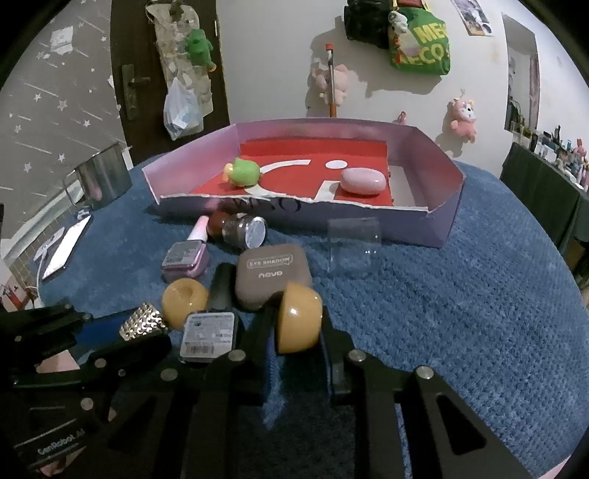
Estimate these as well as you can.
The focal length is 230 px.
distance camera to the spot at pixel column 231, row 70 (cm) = 101
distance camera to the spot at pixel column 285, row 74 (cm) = 98
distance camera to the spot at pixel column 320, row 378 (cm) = 10
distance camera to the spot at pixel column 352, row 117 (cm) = 107
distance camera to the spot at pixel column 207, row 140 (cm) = 30
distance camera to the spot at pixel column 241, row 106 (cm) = 118
